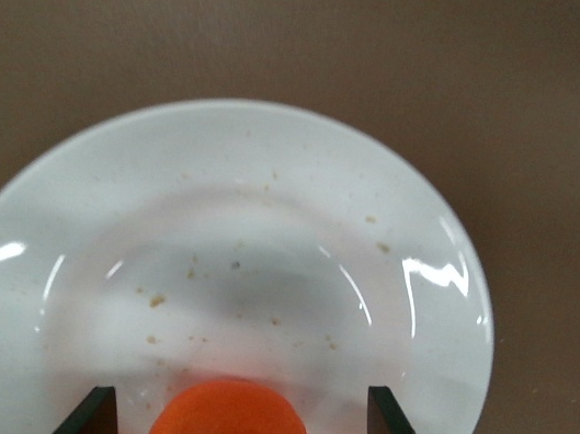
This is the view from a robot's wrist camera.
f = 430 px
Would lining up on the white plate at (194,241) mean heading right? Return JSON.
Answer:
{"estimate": false}
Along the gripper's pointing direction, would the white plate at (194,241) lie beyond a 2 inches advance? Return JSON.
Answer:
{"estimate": false}
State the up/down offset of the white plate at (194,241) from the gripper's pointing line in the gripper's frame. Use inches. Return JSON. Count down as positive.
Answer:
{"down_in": -2.3}
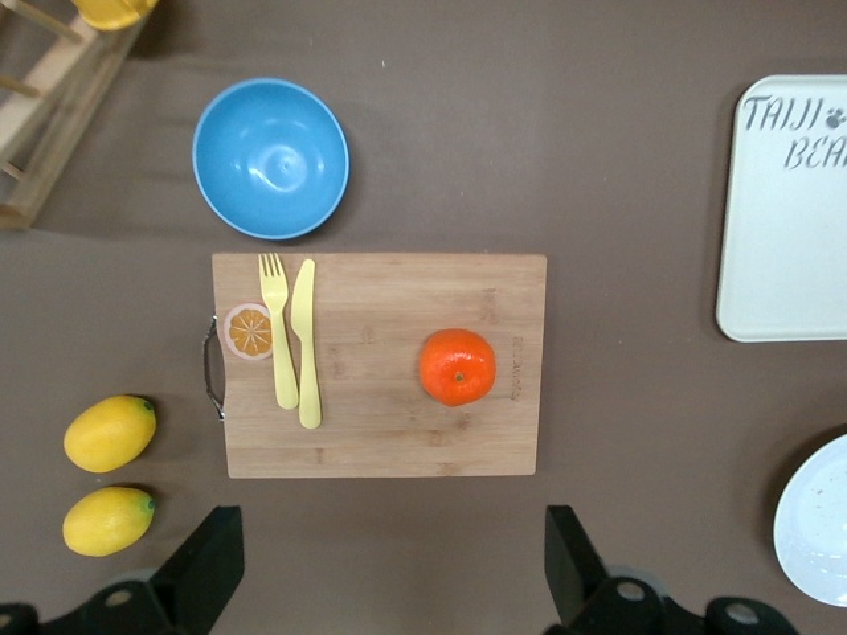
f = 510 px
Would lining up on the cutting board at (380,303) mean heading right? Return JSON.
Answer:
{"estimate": false}
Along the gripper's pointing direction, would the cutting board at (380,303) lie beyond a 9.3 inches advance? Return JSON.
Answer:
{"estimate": true}
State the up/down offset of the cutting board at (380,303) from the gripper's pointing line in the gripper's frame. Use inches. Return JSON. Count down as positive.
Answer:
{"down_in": -2.0}
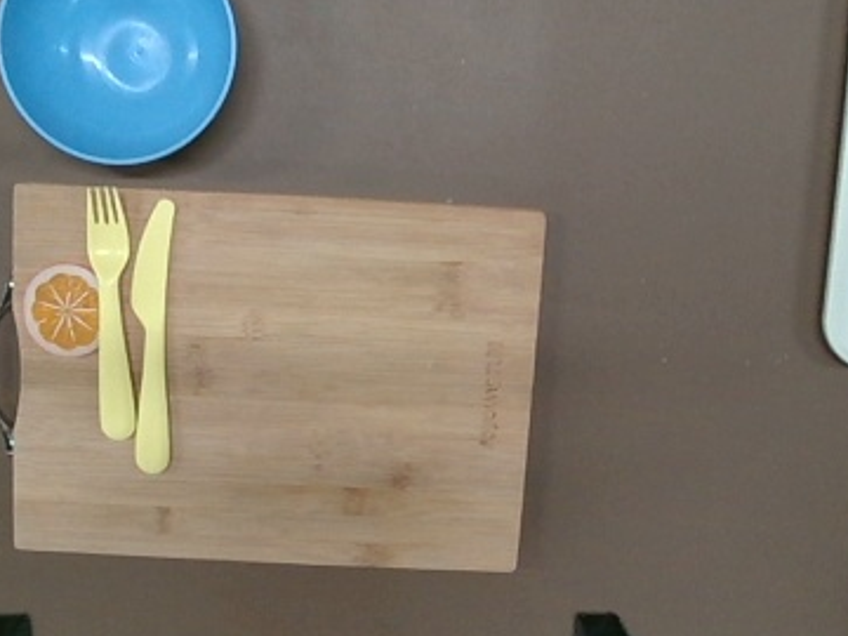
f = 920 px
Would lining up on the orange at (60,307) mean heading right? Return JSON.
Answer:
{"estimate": false}
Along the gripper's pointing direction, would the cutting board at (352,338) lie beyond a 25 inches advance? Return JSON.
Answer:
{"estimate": false}
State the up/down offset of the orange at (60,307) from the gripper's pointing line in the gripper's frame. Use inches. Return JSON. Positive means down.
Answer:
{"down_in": -0.6}
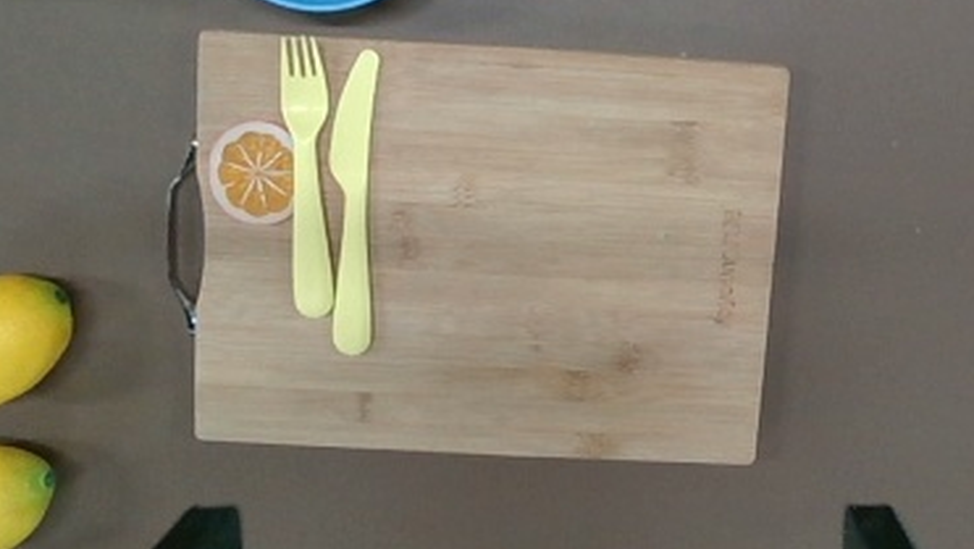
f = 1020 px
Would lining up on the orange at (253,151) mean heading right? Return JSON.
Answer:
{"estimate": false}
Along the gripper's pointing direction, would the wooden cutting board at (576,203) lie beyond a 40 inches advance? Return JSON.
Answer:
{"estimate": false}
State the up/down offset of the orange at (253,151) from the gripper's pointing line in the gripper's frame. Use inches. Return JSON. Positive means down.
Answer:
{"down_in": -0.9}
